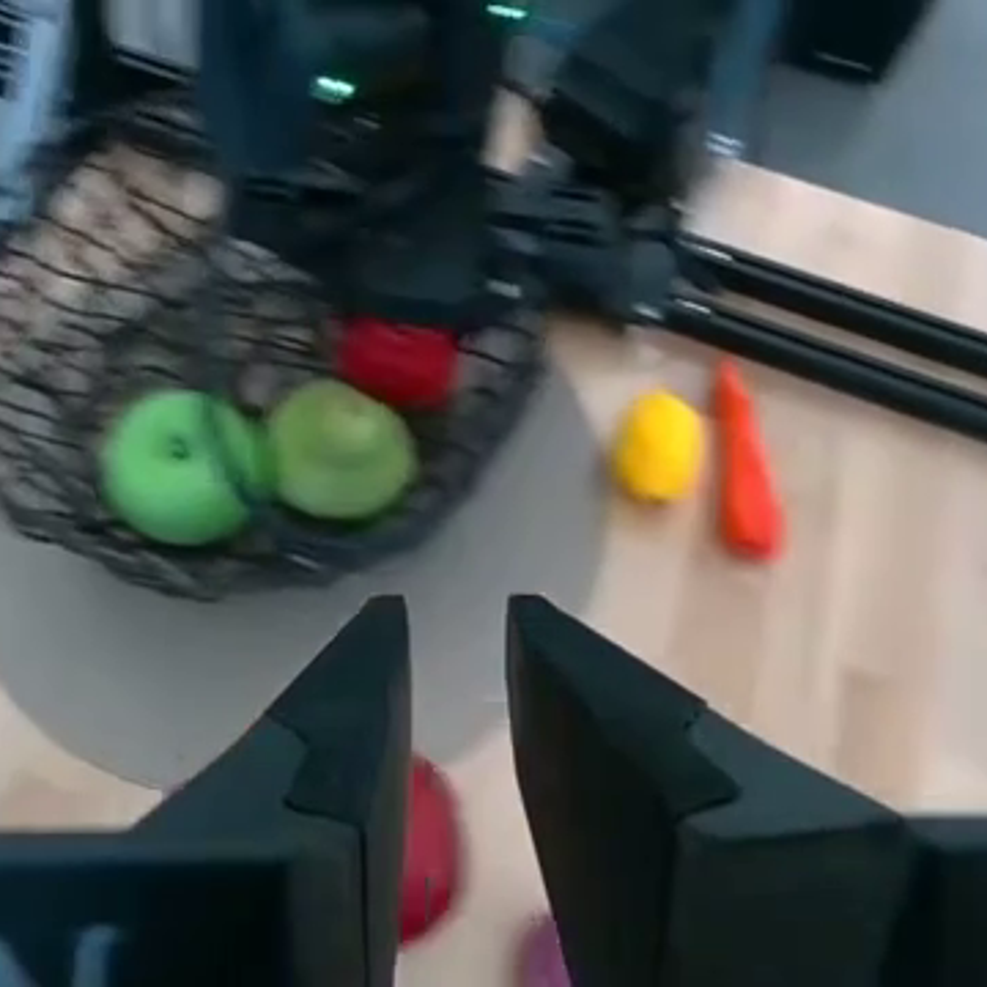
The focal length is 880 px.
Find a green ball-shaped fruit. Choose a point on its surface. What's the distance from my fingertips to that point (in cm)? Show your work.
Where the fingertips would meet: pixel (468, 640), depth ≈ 10.9 cm
Green ball-shaped fruit: pixel (171, 494), depth ≈ 42.4 cm
Ahead = object depth - fingertip depth = 42.4 - 10.9 = 31.5 cm
Right of the fingertips ≈ -11.3 cm
Down from the fingertips ≈ -1.6 cm
Distance = √(ahead² + right² + down²) = √(31.5² + (-11.3)² + (-1.6)²) = 33.5 cm
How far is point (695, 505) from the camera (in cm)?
52.5
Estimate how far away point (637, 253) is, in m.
0.575
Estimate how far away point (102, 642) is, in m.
0.456
